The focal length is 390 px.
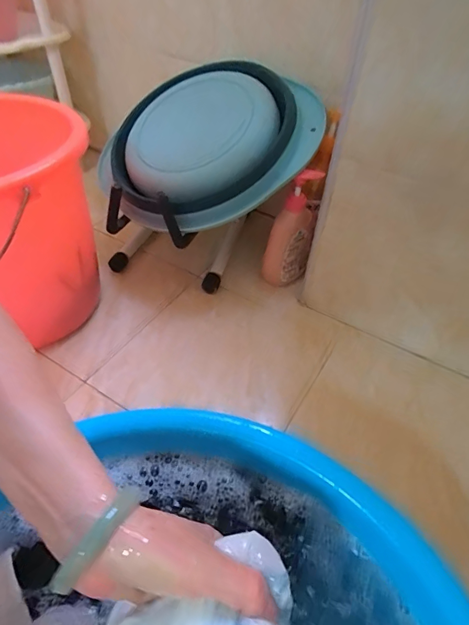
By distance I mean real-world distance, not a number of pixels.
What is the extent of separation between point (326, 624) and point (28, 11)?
3.770ft

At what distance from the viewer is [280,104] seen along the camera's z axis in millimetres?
629

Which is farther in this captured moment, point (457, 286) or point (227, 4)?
point (227, 4)

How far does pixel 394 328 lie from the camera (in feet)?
2.135

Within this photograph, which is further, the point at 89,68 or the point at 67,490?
the point at 89,68

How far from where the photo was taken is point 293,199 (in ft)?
2.148

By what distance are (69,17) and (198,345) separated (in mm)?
817

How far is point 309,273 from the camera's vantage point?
682 mm

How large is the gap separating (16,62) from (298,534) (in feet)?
4.001

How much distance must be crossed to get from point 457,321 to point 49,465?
1.870 ft

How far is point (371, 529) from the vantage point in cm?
33.2

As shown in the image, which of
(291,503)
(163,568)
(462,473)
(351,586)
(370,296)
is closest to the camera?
(163,568)

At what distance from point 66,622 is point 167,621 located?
0.127 metres

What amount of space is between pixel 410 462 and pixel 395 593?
0.296 m

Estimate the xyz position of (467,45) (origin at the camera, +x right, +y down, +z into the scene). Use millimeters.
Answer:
(222, -255, 370)

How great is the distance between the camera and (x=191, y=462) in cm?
38.3

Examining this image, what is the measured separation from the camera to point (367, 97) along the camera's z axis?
532 millimetres

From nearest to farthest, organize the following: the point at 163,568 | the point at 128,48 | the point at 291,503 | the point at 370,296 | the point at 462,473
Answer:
1. the point at 163,568
2. the point at 291,503
3. the point at 462,473
4. the point at 370,296
5. the point at 128,48

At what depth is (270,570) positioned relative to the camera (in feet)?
0.792

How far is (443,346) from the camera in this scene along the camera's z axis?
62.1 centimetres

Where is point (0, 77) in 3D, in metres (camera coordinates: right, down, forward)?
(-0.615, -0.617, 1.020)

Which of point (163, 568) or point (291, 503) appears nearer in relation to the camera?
point (163, 568)

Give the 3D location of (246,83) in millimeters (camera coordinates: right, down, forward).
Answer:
(21, -399, 677)
